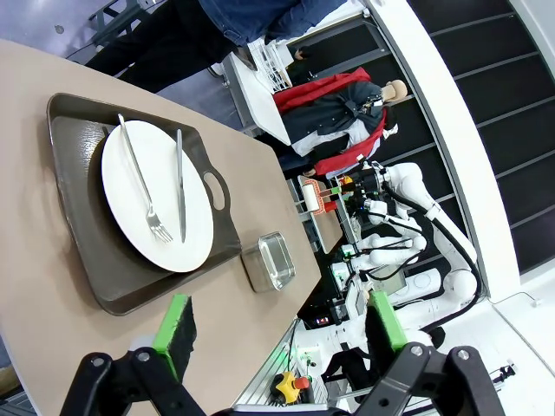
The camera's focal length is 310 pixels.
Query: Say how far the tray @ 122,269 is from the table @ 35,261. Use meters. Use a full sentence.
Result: The direct distance between the tray @ 122,269 and the table @ 35,261 works out to 0.126 meters.
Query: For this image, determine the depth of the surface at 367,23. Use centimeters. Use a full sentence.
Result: In camera coordinates, the surface at 367,23 has a depth of 426.0 centimeters.
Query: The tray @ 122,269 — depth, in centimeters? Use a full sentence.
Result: The tray @ 122,269 sits 36.8 centimeters from the camera.
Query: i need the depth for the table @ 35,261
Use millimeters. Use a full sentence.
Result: The table @ 35,261 is at a depth of 255 millimeters.
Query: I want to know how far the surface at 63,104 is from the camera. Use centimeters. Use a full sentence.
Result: The distance from the camera to the surface at 63,104 is 32.5 centimeters.
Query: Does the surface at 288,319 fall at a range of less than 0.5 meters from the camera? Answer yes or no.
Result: no
